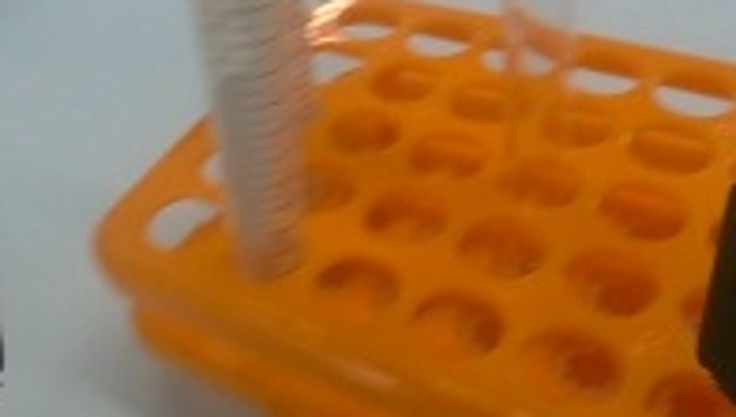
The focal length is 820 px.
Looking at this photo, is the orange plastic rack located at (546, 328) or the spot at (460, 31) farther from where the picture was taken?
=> The spot at (460, 31)
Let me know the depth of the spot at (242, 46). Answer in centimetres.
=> 13.4 cm
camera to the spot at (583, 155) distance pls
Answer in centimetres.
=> 19.2 cm
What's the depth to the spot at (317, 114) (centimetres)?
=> 21.0 cm
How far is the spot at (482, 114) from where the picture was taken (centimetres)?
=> 21.4 cm
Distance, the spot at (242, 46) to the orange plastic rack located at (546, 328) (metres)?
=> 0.078 m
